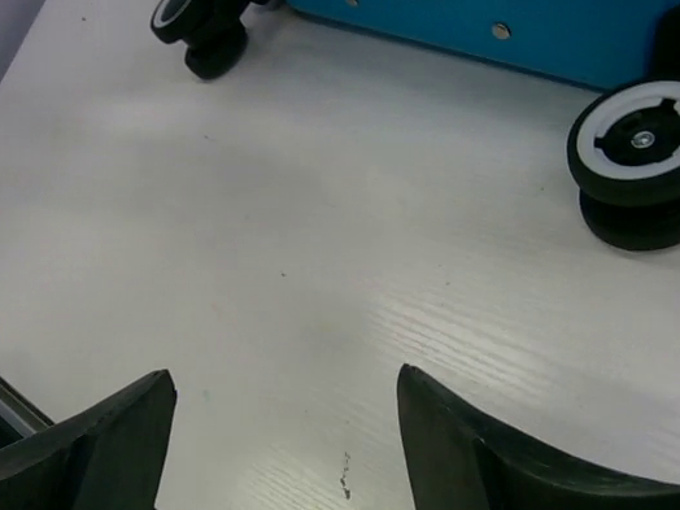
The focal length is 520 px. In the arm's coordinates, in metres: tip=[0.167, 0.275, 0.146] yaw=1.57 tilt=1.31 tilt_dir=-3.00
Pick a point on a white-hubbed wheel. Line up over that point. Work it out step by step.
White-hubbed wheel: at (644, 135)
Going straight down, the gripper lands at: (411, 441)
Offset right in the image ≈ 0.119 m
Offset up in the image ≈ 0.100 m
Image right, in the arm's axes = (cos(yaw), sin(yaw)) = (cos(1.57), sin(1.57)) = (0.001, 1.000)
Image up, in the arm's axes = (-sin(yaw), cos(yaw)) = (-1.000, 0.001)
Move = offset right · image right + offset up · image up = 0.119 · (0.001, 1.000) + 0.100 · (-1.000, 0.001) = (-0.100, 0.119) m
New position = tip + move = (0.167, 0.275) + (-0.100, 0.119) = (0.067, 0.394) m
Length of the move = √((-0.100)² + 0.119²) = 0.155 m
Lined up to begin with (within 0.02 m)? 0.155 ≥ 0.02, so no
